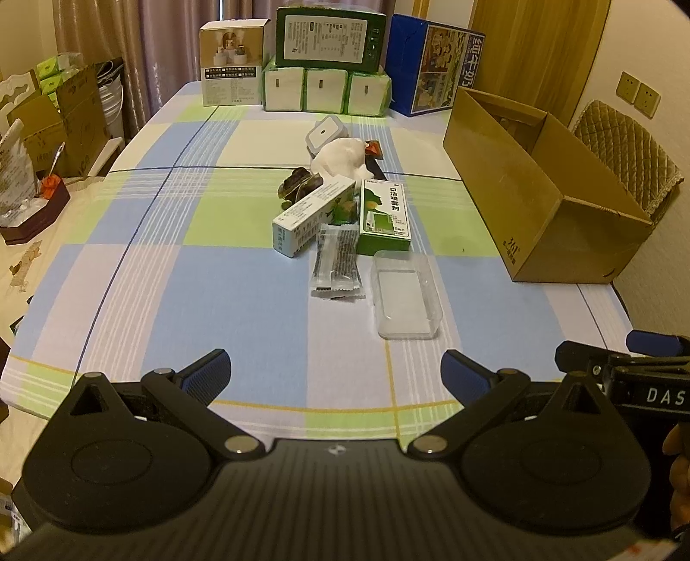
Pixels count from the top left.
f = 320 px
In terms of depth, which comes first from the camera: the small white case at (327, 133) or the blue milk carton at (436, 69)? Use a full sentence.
Of the small white case at (327, 133) and the blue milk carton at (436, 69), nearest the camera position is the small white case.
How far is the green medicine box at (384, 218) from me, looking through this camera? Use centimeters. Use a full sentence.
Seen from the camera, the green medicine box at (384, 218) lies at a depth of 35.5 centimeters.
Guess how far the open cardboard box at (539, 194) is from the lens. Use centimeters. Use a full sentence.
The estimated depth of the open cardboard box at (539, 194) from the camera is 29.4 centimeters.
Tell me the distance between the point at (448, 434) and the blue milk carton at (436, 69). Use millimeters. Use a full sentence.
A string stretched from the point at (448, 434) to the blue milk carton at (436, 69) would measure 739 millimeters.
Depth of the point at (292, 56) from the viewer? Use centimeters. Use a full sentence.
In camera coordinates, the point at (292, 56) has a depth of 50.9 centimeters.
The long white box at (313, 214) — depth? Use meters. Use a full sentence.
Measured from the camera, the long white box at (313, 214) is 0.337 meters away.
